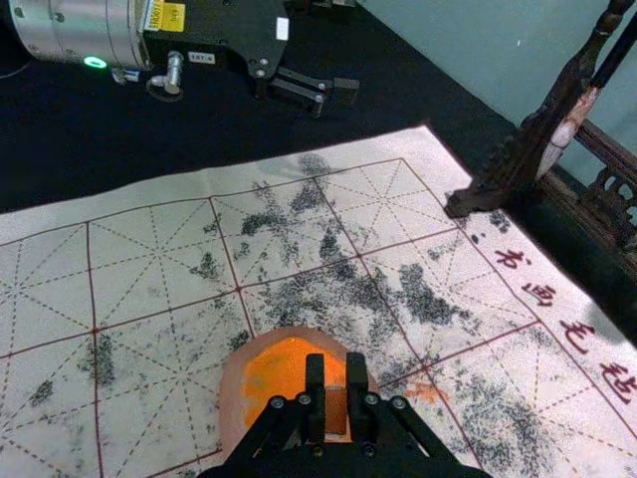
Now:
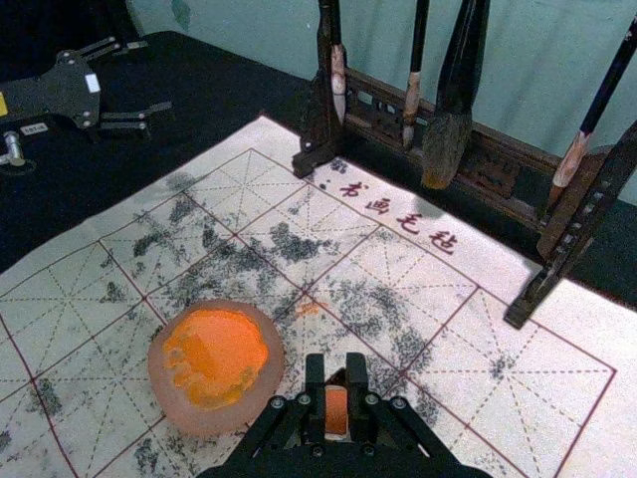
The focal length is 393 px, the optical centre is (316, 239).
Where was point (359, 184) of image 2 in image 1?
[521, 255]
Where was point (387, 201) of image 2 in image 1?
[552, 292]
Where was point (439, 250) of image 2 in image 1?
[611, 390]
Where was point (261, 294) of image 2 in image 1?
[371, 345]
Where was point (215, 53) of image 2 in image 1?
[388, 36]
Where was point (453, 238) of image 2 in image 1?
[632, 381]
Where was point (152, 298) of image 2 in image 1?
[247, 293]
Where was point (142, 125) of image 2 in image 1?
[319, 98]
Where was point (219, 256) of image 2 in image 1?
[334, 274]
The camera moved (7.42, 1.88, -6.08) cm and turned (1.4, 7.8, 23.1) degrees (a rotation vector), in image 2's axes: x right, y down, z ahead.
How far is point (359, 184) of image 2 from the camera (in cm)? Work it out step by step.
In image 1: (521, 255)
Lens distortion: small
Corrected for the turn = (521, 255) rotated by (-1.4, -7.8, -23.1) degrees = (451, 196)
Disparity in x = 451 - 359 = 92 px
Pixels from centre = 451 - 316 = 135 px
Depth = (focal length · move right - pixels from centre · move ahead) / disparity = (393 · 7.42 - 135 · (-6.08)) / 92 = (2916.06 - (-820.8)) / 92 = 3736.86 / 92 = 40.6 cm
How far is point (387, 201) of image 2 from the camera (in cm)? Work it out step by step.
In image 1: (552, 292)
Lens distortion: small
Corrected for the turn = (552, 292) rotated by (-1.4, -7.8, -23.1) degrees = (489, 217)
Disparity in x = 489 - 387 = 102 px
Pixels from centre = 489 - 316 = 173 px
Depth = (focal length · move right - pixels from centre · move ahead) / disparity = (393 · 7.42 - 173 · (-6.08)) / 102 = (2916.06 - (-1051.84)) / 102 = 3967.9 / 102 = 38.9 cm
